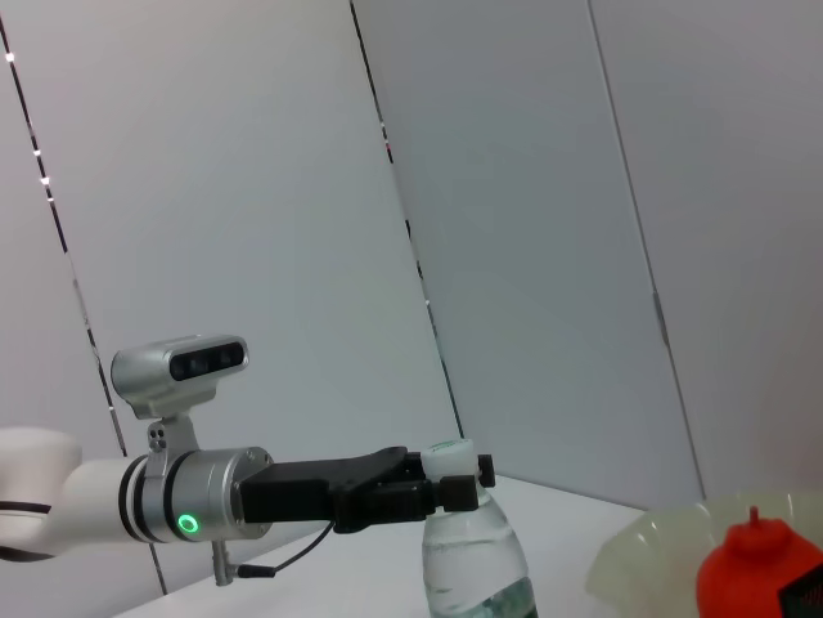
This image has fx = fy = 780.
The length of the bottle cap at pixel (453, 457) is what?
Approximately 3.1 centimeters
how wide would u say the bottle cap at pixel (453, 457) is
Approximately 1.9 centimeters
